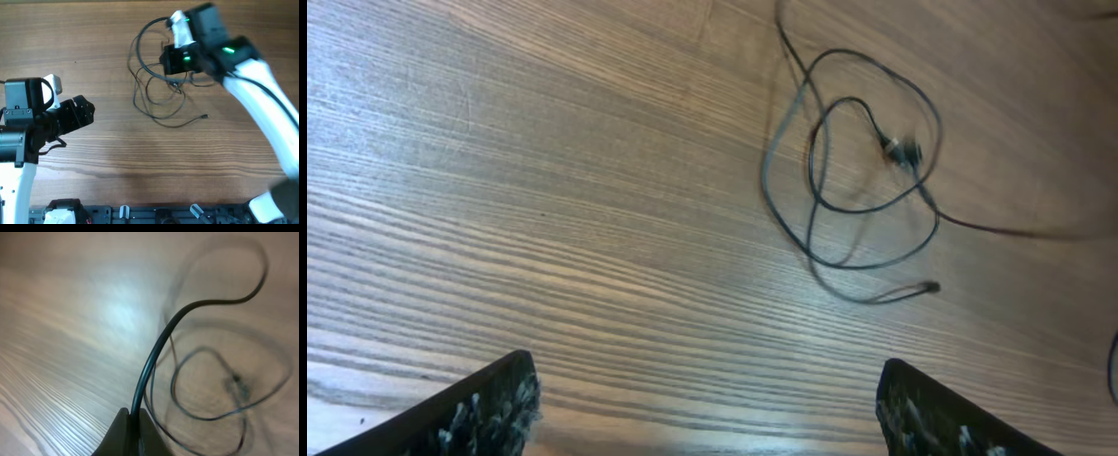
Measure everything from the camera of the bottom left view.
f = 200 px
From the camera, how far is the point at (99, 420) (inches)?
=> It's roughly 14.8 inches from the lens.
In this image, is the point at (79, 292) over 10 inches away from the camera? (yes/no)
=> yes
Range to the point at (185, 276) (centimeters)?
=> Approximately 36.7 centimeters.
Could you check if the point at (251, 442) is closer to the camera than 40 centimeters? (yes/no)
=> yes
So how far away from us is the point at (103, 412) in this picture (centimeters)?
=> 37.6 centimeters or so.
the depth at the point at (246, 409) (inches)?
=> Somewhere near 11.8 inches.
